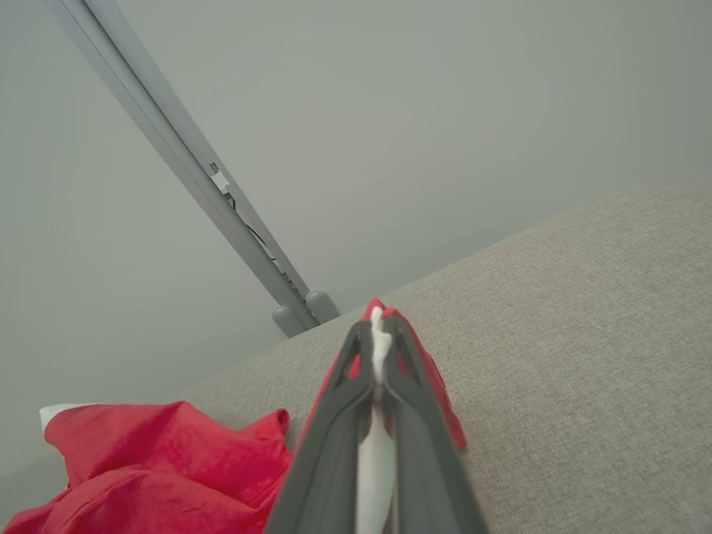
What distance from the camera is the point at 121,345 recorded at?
687 millimetres

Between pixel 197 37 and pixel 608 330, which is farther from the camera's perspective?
pixel 197 37

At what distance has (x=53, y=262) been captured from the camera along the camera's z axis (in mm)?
602

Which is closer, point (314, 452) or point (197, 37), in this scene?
point (314, 452)

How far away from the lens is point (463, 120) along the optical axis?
0.551m

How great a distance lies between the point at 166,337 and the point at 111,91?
41.0 cm

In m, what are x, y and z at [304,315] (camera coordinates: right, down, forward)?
(-0.100, 0.094, 0.700)

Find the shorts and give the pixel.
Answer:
(156, 460)

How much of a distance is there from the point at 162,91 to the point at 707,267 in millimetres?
611

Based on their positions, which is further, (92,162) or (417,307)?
(92,162)

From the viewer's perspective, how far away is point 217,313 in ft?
2.220

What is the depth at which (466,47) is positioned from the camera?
50.7cm

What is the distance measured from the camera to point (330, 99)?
52.8cm

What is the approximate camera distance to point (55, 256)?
59.8cm

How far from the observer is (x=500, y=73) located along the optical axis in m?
0.525

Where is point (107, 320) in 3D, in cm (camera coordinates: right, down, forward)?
(-44.6, 9.7, 66.0)

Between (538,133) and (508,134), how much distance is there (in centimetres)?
4.9

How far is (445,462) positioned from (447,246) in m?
0.614
